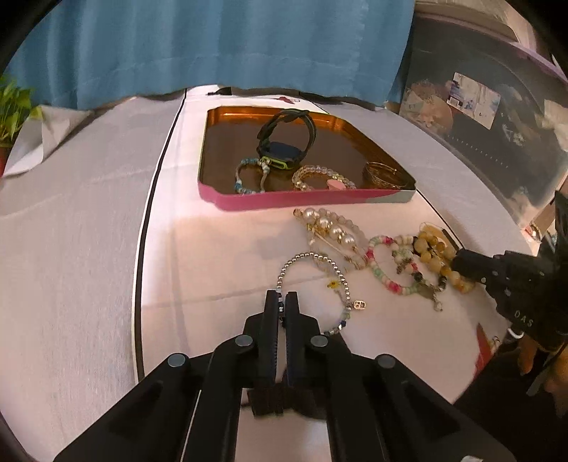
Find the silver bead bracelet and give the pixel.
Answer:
(312, 280)

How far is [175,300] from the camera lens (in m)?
0.12

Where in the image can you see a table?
(89, 231)

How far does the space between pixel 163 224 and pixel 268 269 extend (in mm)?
95

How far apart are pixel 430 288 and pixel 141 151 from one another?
0.36 meters

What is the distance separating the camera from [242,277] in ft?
0.46

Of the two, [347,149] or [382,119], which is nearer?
[347,149]

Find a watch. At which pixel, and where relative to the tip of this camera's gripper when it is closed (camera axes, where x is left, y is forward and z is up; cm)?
[284, 149], offset (-0.3, 10.1, 13.9)

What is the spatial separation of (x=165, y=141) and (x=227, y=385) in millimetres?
310

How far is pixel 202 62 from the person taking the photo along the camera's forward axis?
15.13 inches

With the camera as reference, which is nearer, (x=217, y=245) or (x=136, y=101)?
(x=217, y=245)

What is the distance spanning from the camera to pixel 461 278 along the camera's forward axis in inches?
5.93

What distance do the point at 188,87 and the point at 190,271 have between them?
1.738 ft

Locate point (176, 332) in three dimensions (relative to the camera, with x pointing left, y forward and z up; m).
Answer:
(0.061, 0.108, -0.053)

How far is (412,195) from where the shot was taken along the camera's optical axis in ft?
0.73

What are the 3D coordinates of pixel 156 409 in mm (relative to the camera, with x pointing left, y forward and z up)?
(35, 40, -47)

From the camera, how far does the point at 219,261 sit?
144 millimetres

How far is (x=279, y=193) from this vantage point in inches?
6.90

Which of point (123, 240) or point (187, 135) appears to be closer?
point (123, 240)

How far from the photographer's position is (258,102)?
42.1 cm

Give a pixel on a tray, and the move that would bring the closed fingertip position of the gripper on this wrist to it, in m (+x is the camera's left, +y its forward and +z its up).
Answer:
(302, 202), offset (-0.018, 0.057, 0.068)
